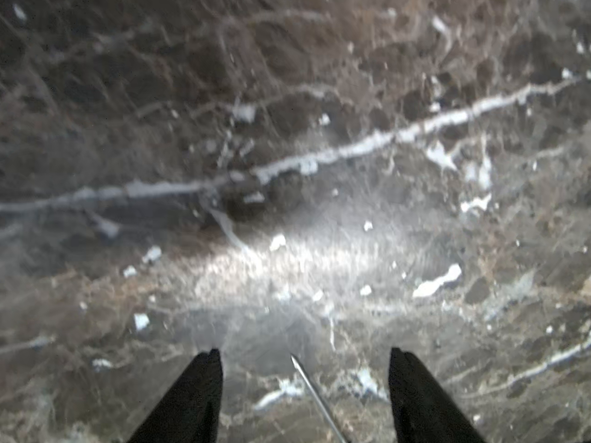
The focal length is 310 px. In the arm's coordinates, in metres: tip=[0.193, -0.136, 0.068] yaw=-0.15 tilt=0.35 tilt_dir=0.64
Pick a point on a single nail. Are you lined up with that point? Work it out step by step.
Single nail: at (320, 402)
Going straight down, the gripper lands at: (277, 275)
Gap right in the picture ≈ 0.023 m
Gap up in the picture ≈ -0.076 m
Picture right, in the arm's axes = (cos(yaw), sin(yaw)) = (cos(-0.15), sin(-0.15)) = (0.989, -0.149)
Picture up, in the arm's axes = (-sin(yaw), cos(yaw)) = (0.149, 0.989)
Move = gap right × picture right + gap up × picture up = 0.023 × (0.989, -0.149) + (-0.076) × (0.149, 0.989) = (0.011, -0.079) m
New position = tip + move = (0.193, -0.136) + (0.011, -0.079) = (0.204, -0.215) m
Length of the move = √(0.011² + (-0.079)²) = 0.080 m
Lined up (within 0.02 m)? 0.080 ≥ 0.02, so no
